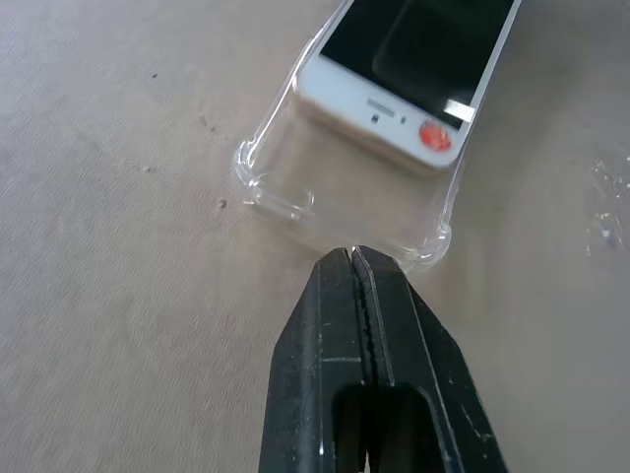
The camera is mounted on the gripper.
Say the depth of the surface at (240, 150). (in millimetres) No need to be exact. 116 millimetres.
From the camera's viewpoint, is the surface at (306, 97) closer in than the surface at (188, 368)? No.
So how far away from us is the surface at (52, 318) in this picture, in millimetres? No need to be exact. 92 millimetres.
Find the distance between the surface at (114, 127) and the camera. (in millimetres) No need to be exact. 112 millimetres.
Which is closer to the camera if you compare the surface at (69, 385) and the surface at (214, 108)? The surface at (69, 385).
